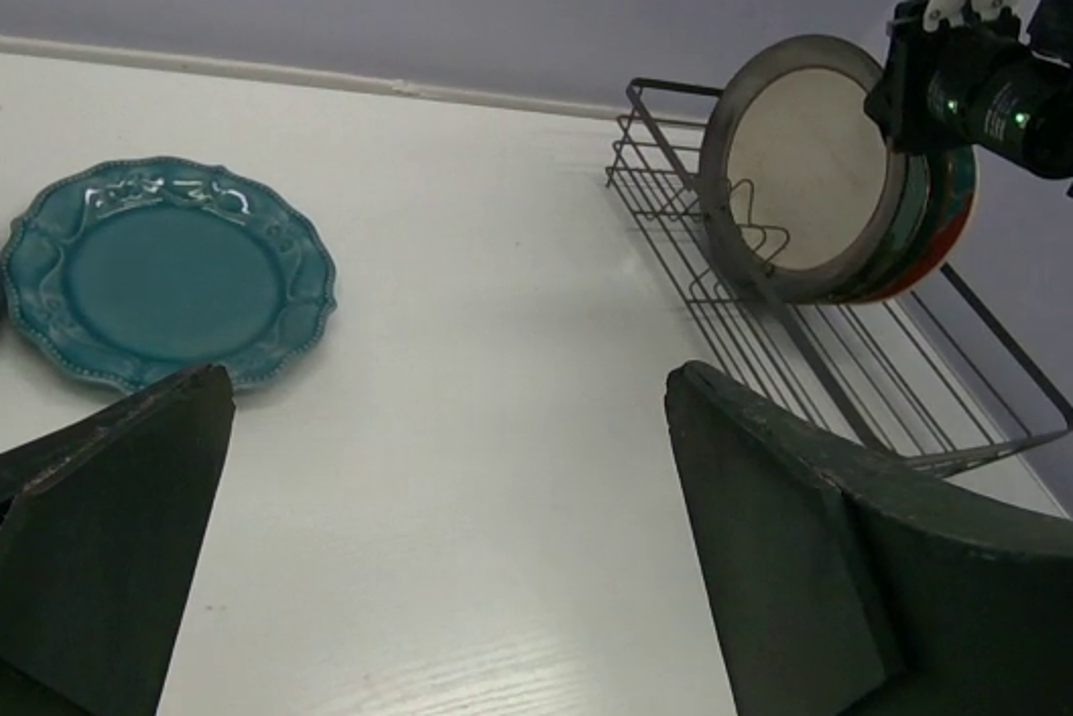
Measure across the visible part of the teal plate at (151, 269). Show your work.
Real size ≈ 20.2 cm
Edge pixels: (5, 279), (334, 268)
Size in pixels = √((334 − 5)² + (279 − 268)²) = 329 px
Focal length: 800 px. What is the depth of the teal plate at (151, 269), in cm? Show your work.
Depth = focal length × real size / size in pixels = 800 × 20.2 / 329 = 49.1 cm
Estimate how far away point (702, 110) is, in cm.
98.1
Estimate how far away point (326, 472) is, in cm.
47.2
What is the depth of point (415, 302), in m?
0.589
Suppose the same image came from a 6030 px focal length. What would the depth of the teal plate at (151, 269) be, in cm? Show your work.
Depth = focal length × real size / size in pixels = 6030 × 20.2 / 329 = 370.2 cm
